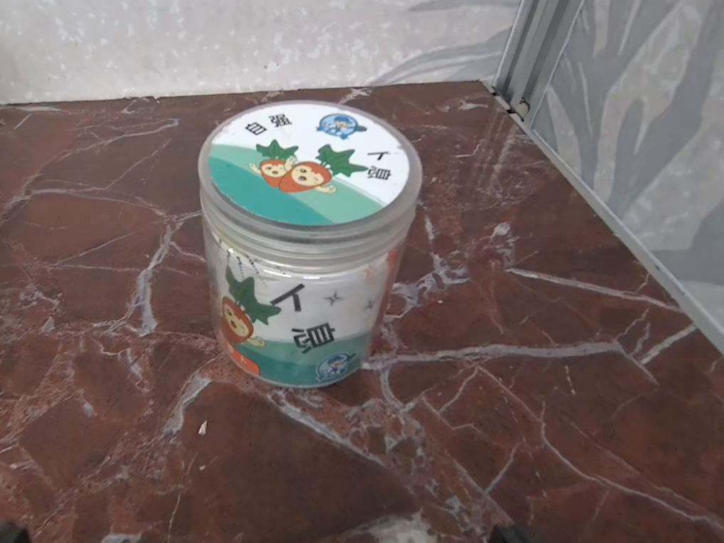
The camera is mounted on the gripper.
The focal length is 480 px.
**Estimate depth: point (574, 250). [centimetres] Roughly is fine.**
Maybe 31 centimetres.

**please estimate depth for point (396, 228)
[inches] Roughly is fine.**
The camera is 7 inches from point (396, 228).

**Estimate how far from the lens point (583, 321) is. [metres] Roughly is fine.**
That's 0.27 metres.

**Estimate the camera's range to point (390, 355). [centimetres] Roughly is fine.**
It's 24 centimetres away.

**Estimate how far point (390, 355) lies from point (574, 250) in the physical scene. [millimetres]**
Approximately 139 millimetres.

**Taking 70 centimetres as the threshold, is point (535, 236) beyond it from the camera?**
no

